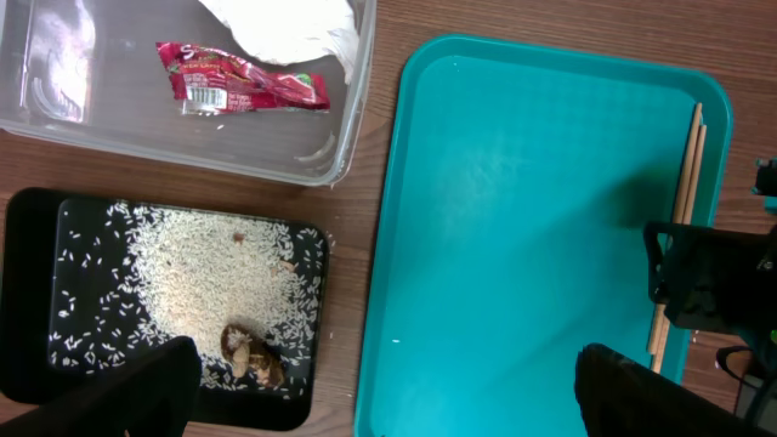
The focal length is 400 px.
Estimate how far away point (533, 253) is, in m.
0.38
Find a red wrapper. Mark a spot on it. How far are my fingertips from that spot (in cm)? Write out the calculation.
Where the fingertips would meet: at (385, 359), depth ≈ 9.5 cm
Red wrapper: at (244, 88), depth ≈ 33.4 cm
Ahead = object depth − fingertip depth = 33.4 − 9.5 = 23.9 cm
Right of the fingertips ≈ -12.2 cm
Down from the fingertips ≈ -14.6 cm
Total distance = √(ahead² + right² + down²) = √(23.9² + (-12.2)² + (-14.6)²) = 30.5 cm
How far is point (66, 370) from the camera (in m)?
0.37
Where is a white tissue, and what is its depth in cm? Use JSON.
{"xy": [293, 28], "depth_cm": 31.7}
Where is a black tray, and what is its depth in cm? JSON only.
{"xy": [37, 244], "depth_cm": 35.0}
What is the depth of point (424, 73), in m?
0.36
